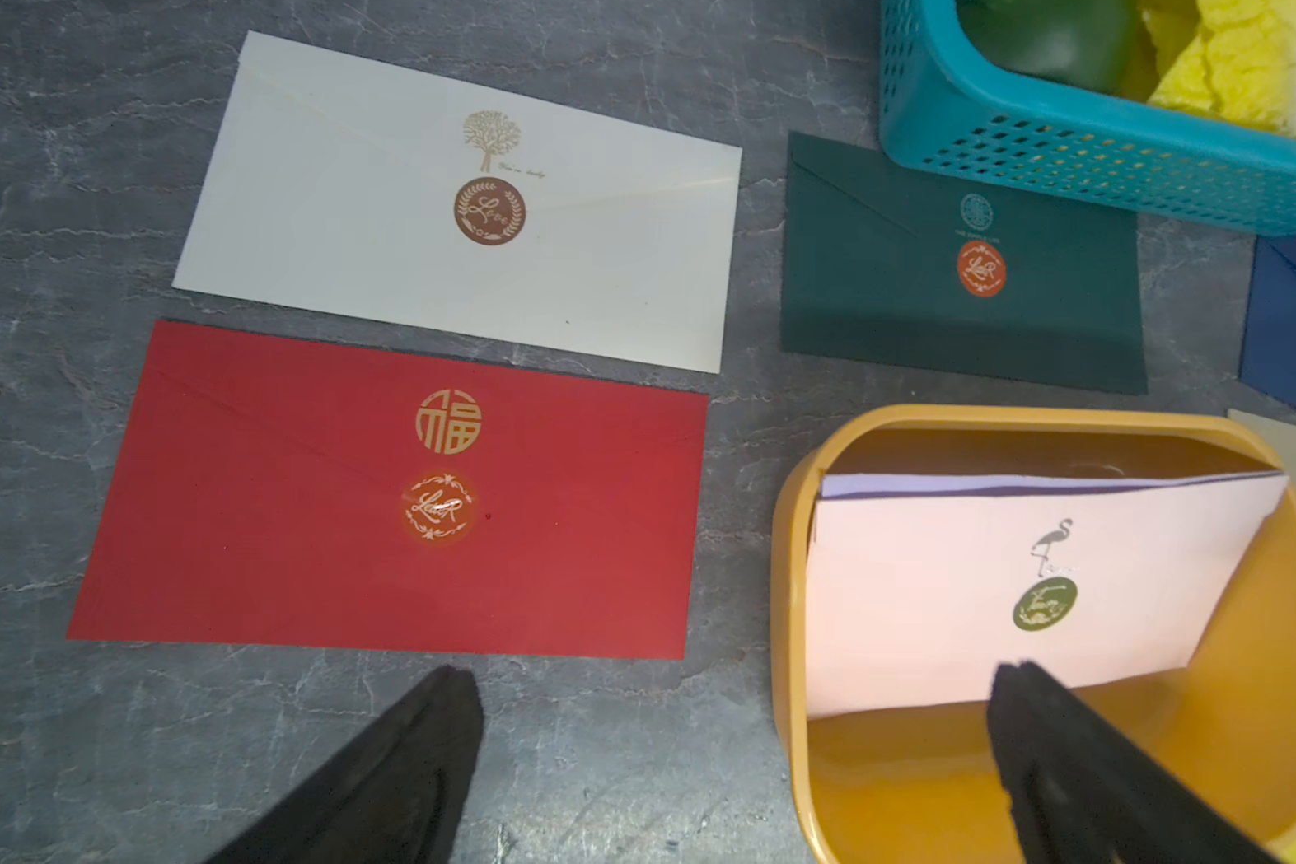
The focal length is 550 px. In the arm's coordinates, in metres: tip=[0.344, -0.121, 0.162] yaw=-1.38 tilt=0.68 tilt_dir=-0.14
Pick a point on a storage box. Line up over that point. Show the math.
Storage box: at (899, 793)
Going straight down, the gripper lands at: (643, 557)
Offset right in the picture: about 0.114 m
Offset up in the picture: about -0.097 m
Picture right, in the arm's axes = (cos(yaw), sin(yaw)) = (cos(-1.38), sin(-1.38)) = (0.190, -0.982)
Picture up, in the arm's axes = (-sin(yaw), cos(yaw)) = (0.982, 0.190)
Move = offset right * picture right + offset up * picture up = 0.114 * (0.190, -0.982) + (-0.097) * (0.982, 0.190) = (-0.074, -0.130) m
Target = tip + move = (0.344, -0.121) + (-0.074, -0.130) = (0.270, -0.251) m
Length of the move = sqrt((-0.074)^2 + (-0.130)^2) = 0.150 m
Lined up to begin with (within 0.02 m)? 0.150 >= 0.02, so no
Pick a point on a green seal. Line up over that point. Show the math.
Green seal: at (1047, 601)
Going straight down, the gripper lands at: (643, 557)
Offset right in the picture: about 0.173 m
Offset up in the picture: about -0.019 m
Picture right, in the arm's axes = (cos(yaw), sin(yaw)) = (cos(-1.38), sin(-1.38)) = (0.190, -0.982)
Picture up, in the arm's axes = (-sin(yaw), cos(yaw)) = (0.982, 0.190)
Move = offset right * picture right + offset up * picture up = 0.173 * (0.190, -0.982) + (-0.019) * (0.982, 0.190) = (0.014, -0.173) m
Target = tip + move = (0.344, -0.121) + (0.014, -0.173) = (0.358, -0.294) m
Length of the move = sqrt(0.014^2 + (-0.173)^2) = 0.174 m
Lined up to begin with (within 0.02 m)? 0.174 >= 0.02, so no
